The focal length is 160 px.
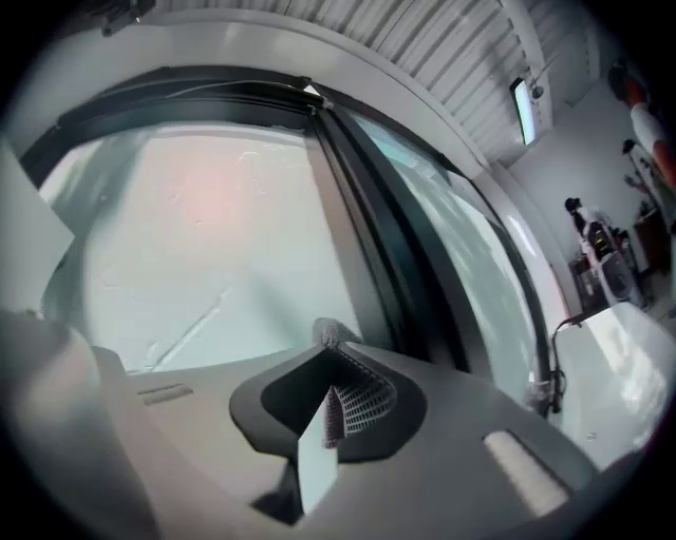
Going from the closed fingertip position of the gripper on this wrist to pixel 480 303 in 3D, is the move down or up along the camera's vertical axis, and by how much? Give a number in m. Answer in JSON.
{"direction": "down", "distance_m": 0.062}

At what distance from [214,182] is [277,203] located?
110mm

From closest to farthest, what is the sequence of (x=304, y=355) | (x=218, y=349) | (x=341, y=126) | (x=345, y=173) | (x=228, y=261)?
(x=304, y=355) → (x=218, y=349) → (x=228, y=261) → (x=345, y=173) → (x=341, y=126)

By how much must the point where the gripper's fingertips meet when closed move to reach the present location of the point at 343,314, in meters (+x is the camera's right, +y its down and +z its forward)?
(0.015, 0.007, 0.088)

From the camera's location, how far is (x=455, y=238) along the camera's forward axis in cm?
51.0

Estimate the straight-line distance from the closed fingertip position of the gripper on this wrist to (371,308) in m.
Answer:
0.077

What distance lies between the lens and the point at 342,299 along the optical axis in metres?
0.203

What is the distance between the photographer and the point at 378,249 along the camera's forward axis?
15.9 centimetres

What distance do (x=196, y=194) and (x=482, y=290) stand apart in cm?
78.4

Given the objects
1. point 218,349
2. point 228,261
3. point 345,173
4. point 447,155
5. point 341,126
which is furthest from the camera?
point 447,155

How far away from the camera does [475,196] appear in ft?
4.352

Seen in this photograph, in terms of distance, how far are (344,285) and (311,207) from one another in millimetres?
143

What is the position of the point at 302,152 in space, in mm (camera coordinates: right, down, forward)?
(-82, -269, 325)

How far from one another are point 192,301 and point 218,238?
0.266ft

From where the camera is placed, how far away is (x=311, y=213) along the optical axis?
0.250 metres

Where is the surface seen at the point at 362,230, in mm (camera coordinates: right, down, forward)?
(29, -41, 177)

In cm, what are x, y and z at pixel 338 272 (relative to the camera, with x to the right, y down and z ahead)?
(0.1, 0.8, 21.9)

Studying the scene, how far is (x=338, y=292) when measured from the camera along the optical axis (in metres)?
0.205

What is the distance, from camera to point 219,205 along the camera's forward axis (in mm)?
189

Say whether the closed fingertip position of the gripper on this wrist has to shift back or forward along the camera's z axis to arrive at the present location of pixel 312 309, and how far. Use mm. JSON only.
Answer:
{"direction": "forward", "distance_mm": 76}

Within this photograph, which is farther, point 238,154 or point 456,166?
point 456,166

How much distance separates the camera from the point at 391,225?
6.54 inches

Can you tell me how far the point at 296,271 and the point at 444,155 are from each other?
2262 mm

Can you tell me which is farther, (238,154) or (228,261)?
(238,154)

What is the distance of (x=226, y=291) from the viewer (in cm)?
15.2

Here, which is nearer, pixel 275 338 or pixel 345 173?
pixel 275 338

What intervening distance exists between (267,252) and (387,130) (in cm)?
153.2
